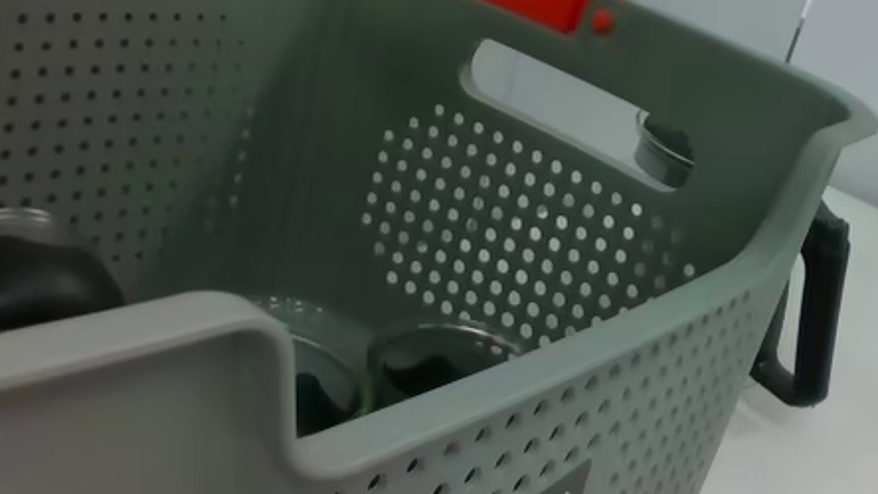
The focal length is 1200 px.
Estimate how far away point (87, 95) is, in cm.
44.1
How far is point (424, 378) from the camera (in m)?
0.475
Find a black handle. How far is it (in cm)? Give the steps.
Position in the image: (805, 384)
Edge pixels: (781, 400), (848, 239)
Span in pixels = sqrt((848 - 781)**2 + (400 - 239)**2) = 174 px
Physical span ~ 8.3 cm
Distance = focal length * physical span / span in pixels = 1200 * 8.3 / 174 = 57.2 cm
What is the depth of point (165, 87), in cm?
46.3
